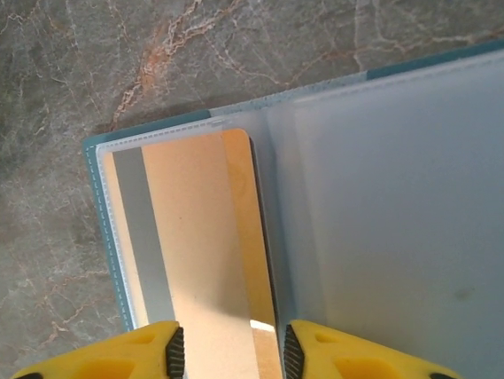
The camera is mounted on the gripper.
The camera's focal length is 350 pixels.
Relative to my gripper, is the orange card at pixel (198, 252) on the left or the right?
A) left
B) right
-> A
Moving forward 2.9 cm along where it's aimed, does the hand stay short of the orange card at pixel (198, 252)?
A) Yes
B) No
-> B
